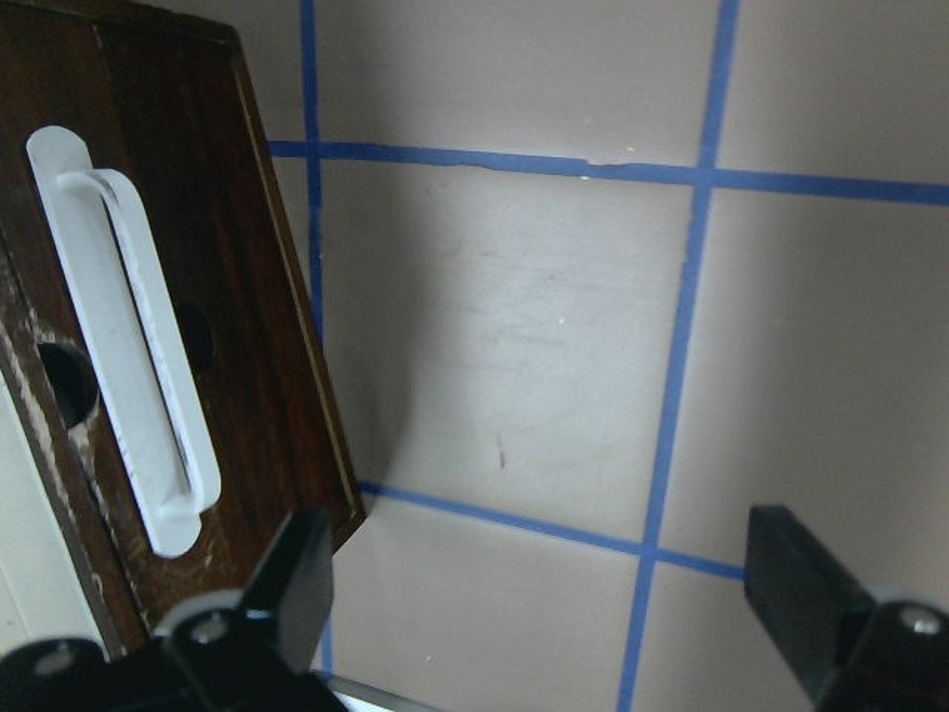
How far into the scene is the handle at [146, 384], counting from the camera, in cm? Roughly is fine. roughly 32 centimeters
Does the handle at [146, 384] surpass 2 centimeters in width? yes
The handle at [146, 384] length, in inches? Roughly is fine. roughly 8 inches
